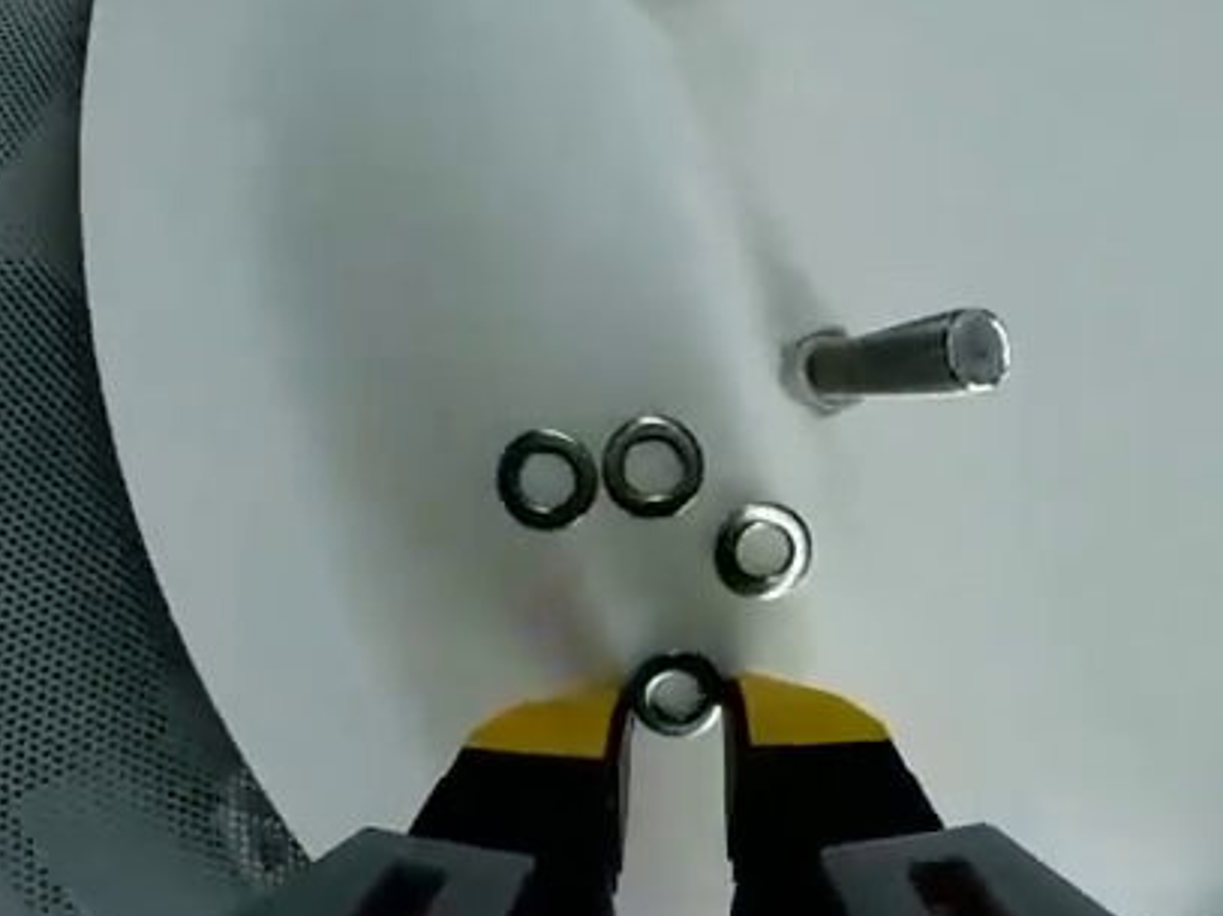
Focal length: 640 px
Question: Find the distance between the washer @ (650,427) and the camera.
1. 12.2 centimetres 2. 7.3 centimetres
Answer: 1.

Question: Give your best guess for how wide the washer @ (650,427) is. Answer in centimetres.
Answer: 2.0 centimetres

